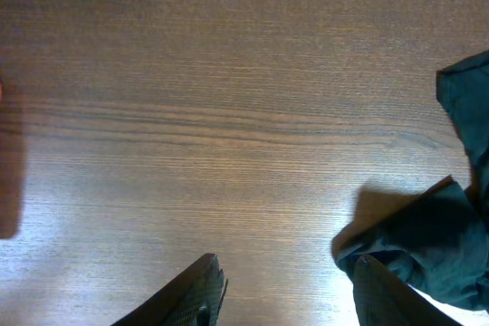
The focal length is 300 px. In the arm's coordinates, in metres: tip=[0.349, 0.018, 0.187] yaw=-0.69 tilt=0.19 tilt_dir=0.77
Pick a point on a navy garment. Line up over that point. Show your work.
Navy garment: pixel (486, 254)
Going straight down, the gripper lands at: (283, 151)
Offset right in the image ≈ 0.187 m
Offset up in the image ≈ -0.087 m
Image right, in the arm's axes = (cos(yaw), sin(yaw)) = (cos(-0.69), sin(-0.69)) = (0.771, -0.637)
Image up, in the arm's axes = (-sin(yaw), cos(yaw)) = (0.637, 0.771)
Move = offset right · image right + offset up · image up = 0.187 · (0.771, -0.637) + (-0.087) · (0.637, 0.771) = (0.089, -0.186) m
Goal = tip + move = (0.349, 0.018) + (0.089, -0.186) = (0.438, -0.168) m
Length of the move = √(0.089² + (-0.186)²) = 0.206 m
Lined up already (within 0.02 m)? 0.206 ≥ 0.02, so no
